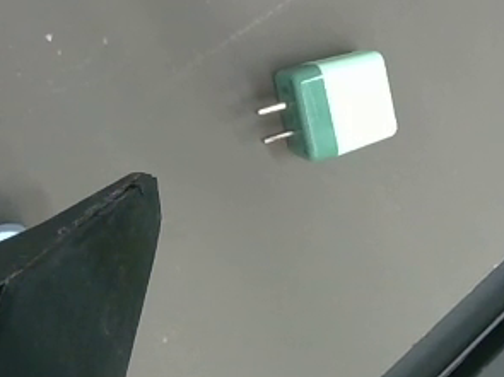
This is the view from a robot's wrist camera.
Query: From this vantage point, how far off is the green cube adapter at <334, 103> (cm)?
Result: Roughly 29 centimeters.
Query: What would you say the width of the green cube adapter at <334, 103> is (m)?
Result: About 0.05 meters, judging by the image.
